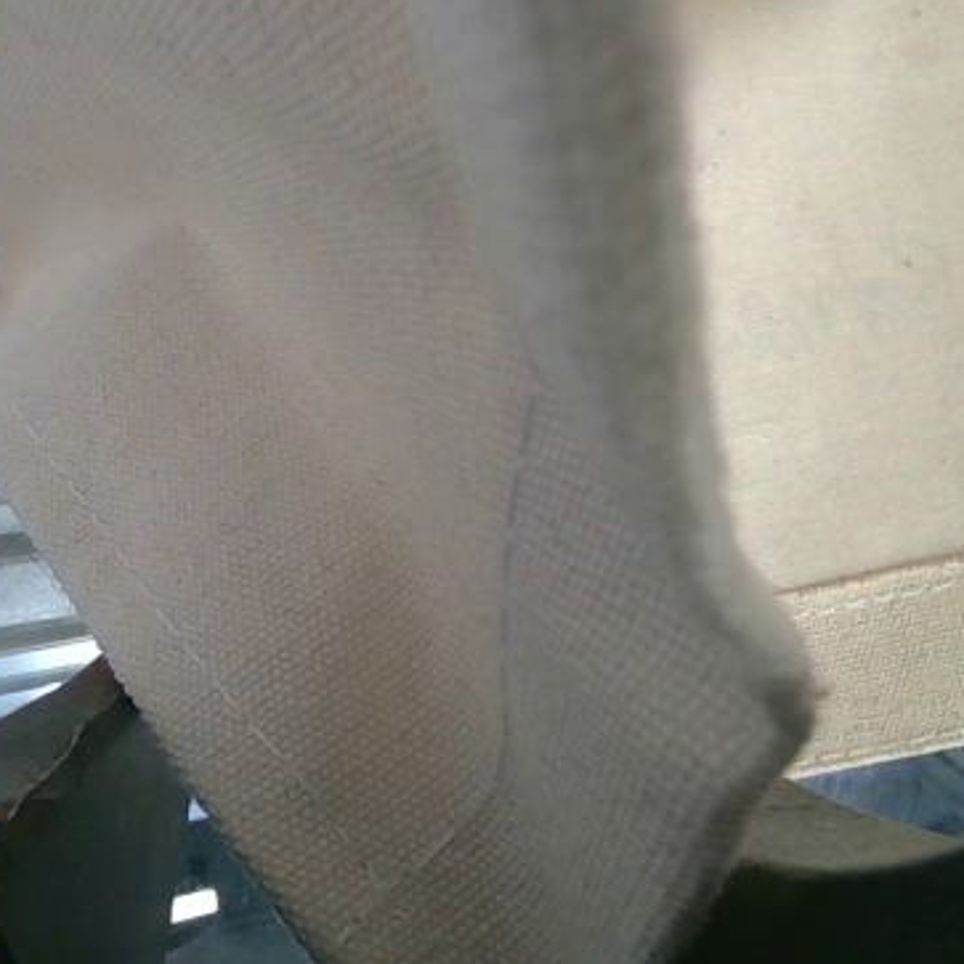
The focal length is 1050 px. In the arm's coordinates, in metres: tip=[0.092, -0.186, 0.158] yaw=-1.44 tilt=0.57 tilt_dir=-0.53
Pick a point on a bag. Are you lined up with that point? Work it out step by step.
Bag: pixel (298, 375)
Where the gripper would land: (154, 341)
Error right in the image: about -0.012 m (measured parallel to the ground, though from here the point appears right of the landing spot)
Error up in the image: about 0.044 m (measured parallel to the ground, though from here the point appears below the landing spot)
Image right, in the arm's axes = (cos(yaw), sin(yaw)) = (cos(-1.44), sin(-1.44)) = (0.130, -0.991)
Image up, in the arm's axes = (-sin(yaw), cos(yaw)) = (0.991, 0.130)
Move = error right * image right + error up * image up = -0.012 * (0.130, -0.991) + 0.044 * (0.991, 0.130) = (0.042, 0.018) m
Goal = tip + move = (0.092, -0.186) + (0.042, 0.018) = (0.134, -0.168) m
Length of the move = sqrt(0.042^2 + 0.018^2) = 0.046 m
Lined up (within 0.02 m)? 0.046 >= 0.02, so no
